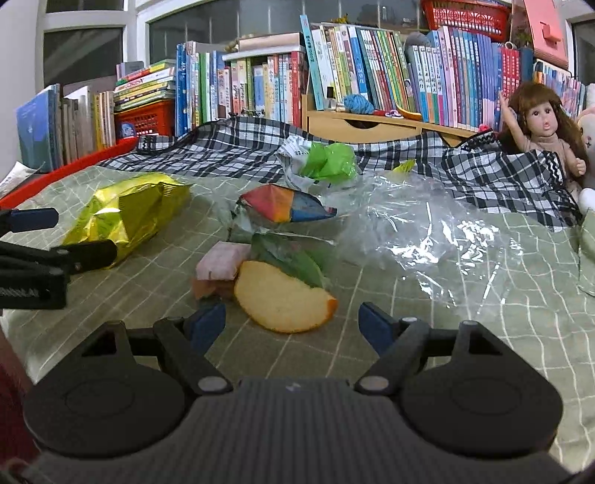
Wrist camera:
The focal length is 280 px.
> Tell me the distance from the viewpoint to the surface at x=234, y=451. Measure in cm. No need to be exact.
roughly 4 centimetres
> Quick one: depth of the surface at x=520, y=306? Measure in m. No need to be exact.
roughly 0.16 metres
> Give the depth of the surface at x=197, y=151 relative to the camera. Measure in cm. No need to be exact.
roughly 61 centimetres
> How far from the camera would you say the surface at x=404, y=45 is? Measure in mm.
roughly 466 millimetres
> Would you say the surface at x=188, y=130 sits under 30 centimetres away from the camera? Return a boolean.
false
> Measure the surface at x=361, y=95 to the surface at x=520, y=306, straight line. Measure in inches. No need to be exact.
roughly 20 inches
